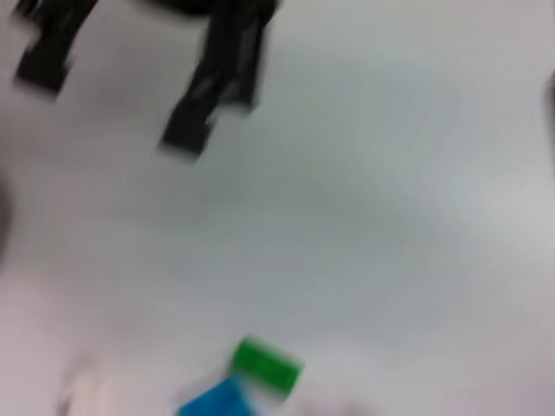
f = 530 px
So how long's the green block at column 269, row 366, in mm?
32 millimeters

